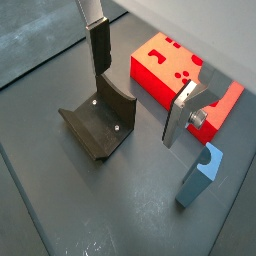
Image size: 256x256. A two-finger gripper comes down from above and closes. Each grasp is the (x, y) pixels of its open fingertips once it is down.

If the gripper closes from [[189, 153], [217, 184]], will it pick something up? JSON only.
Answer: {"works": true}

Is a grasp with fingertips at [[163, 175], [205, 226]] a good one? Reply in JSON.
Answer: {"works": false, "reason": "misses"}

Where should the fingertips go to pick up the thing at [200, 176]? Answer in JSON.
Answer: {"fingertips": [[189, 163], [215, 184]]}

